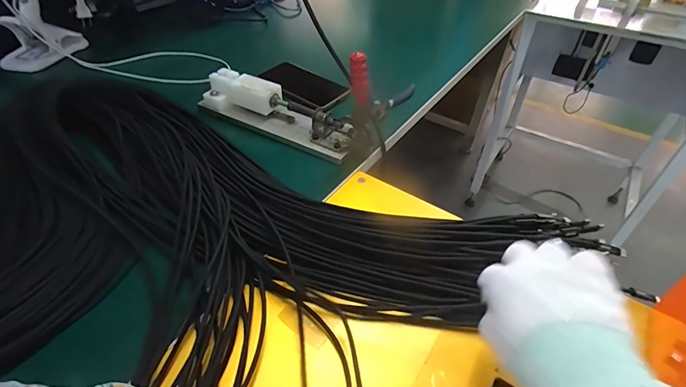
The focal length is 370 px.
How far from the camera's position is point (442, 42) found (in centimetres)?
148.6

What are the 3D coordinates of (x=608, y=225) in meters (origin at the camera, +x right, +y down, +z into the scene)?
(1.056, 0.128, 1.480)

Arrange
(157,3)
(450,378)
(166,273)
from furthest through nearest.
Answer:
(157,3) > (166,273) > (450,378)

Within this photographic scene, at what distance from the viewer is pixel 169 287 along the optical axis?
0.354 metres

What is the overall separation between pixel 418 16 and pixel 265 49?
30.49 inches

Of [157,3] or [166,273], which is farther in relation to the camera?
[157,3]

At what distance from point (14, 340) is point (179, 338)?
4.97 inches

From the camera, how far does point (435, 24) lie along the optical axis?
1459mm

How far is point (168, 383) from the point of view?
0.291 meters

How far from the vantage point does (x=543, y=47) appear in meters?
1.256

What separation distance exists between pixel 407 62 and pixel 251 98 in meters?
1.139

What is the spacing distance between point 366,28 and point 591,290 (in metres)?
1.568

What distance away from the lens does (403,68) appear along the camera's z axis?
155.4 cm

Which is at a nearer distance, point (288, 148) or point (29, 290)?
point (29, 290)

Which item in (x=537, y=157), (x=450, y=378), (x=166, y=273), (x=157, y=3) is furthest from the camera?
(x=537, y=157)

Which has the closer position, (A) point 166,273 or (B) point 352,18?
(A) point 166,273

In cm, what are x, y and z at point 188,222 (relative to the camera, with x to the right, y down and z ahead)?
(-16.0, 3.0, 38.6)

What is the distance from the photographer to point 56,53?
70.6 centimetres

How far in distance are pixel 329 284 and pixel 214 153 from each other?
0.232 m

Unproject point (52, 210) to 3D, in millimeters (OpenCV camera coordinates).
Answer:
(-314, 18, 404)

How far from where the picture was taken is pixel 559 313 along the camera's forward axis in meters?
0.213

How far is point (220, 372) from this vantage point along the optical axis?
30.5 centimetres

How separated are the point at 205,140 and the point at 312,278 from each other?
0.250m
